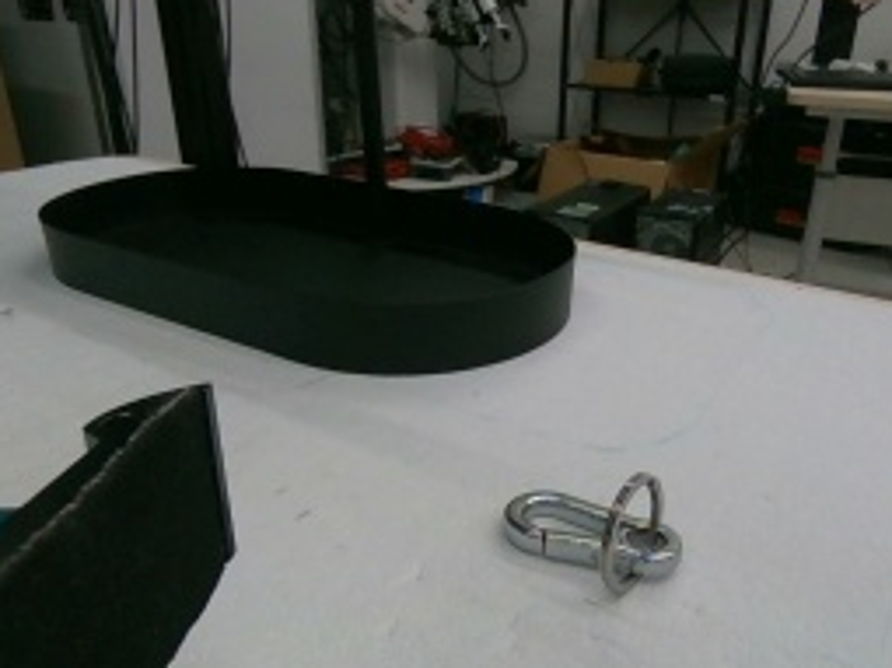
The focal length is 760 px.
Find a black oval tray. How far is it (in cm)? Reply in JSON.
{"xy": [362, 278], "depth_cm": 38.9}
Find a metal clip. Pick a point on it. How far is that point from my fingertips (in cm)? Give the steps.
Where the fingertips would meet: at (563, 428), depth ≈ 11.2 cm
Metal clip: at (561, 529), depth ≈ 21.0 cm
Ahead = object depth − fingertip depth = 21.0 − 11.2 = 9.8 cm
Right of the fingertips ≈ 0.7 cm
Down from the fingertips ≈ 3.4 cm
Total distance = √(ahead² + right² + down²) = √(9.8² + 0.7² + 3.4²) = 10.4 cm
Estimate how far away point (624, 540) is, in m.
0.199
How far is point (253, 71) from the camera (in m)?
2.268
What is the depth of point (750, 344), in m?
0.325
